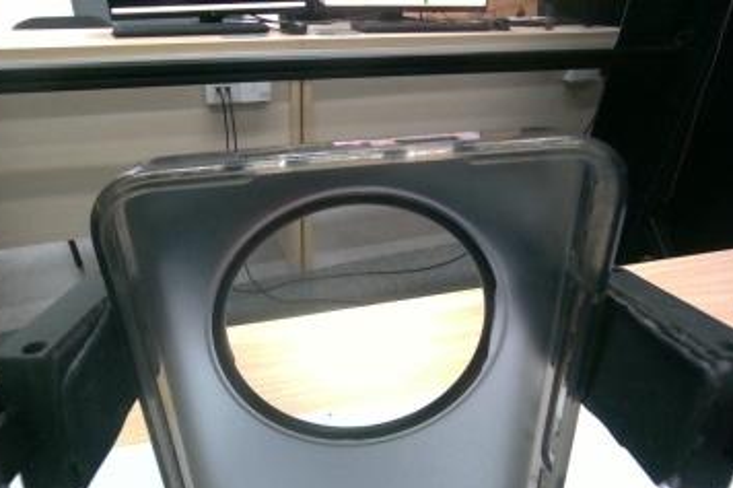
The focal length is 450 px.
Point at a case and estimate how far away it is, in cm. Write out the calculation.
Location: (517, 190)
Endpoints: (120, 312), (594, 312)
Apparent size = 594 - 120 = 474 px
Real size ≈ 7.9 cm
Depth = focal length · real size / apparent size = 450 · 7.9 / 474 = 7.5 cm
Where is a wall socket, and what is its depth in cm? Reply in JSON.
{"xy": [243, 97], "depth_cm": 119.3}
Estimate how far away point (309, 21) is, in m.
1.512
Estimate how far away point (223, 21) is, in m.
1.411
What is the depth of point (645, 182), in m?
1.243
